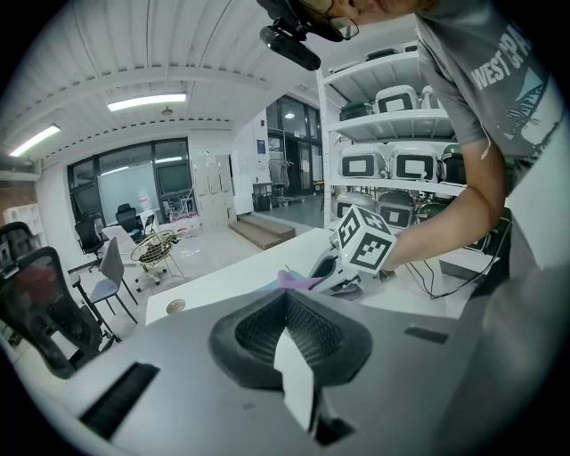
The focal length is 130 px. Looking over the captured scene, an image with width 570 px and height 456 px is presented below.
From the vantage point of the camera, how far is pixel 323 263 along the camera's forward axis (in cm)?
27.9

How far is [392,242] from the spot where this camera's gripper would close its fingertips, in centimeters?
15.7

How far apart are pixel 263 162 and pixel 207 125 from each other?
1.942 m

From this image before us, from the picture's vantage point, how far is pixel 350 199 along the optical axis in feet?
3.391

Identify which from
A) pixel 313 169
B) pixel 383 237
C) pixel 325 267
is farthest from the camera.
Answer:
pixel 313 169

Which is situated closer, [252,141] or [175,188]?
[175,188]

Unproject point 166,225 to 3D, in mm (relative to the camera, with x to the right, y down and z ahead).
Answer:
(-2886, 0, 2642)

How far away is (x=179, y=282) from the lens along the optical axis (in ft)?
4.529

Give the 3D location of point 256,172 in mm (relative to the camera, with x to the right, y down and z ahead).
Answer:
(-876, -1644, 3934)

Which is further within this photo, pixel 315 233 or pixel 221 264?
pixel 221 264

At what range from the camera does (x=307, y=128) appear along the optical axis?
5302mm

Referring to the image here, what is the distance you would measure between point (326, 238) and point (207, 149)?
12.260 feet

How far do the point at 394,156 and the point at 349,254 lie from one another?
883 millimetres

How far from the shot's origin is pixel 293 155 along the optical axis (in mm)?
5126

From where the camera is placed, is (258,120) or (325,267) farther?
(258,120)

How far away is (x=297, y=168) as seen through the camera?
210.06 inches

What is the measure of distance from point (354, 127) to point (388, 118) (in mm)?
255

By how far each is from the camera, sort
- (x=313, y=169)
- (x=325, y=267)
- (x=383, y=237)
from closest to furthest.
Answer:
1. (x=383, y=237)
2. (x=325, y=267)
3. (x=313, y=169)

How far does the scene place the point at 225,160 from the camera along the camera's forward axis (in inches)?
116.49

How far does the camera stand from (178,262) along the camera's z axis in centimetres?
184.4

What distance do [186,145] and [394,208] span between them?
14.431 ft

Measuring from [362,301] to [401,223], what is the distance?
937 millimetres

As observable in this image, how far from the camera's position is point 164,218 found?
2.792 m

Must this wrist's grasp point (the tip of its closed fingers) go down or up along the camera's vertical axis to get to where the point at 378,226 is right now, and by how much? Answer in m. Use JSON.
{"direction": "up", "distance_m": 0.052}

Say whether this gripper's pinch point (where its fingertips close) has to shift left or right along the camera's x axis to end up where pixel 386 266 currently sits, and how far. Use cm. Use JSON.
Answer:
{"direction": "right", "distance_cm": 17.2}

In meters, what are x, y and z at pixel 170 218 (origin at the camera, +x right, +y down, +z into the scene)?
(-2.930, -0.182, 2.834)

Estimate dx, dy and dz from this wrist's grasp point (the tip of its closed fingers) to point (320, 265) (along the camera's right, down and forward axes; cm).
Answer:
(6.7, 3.4, 17.2)
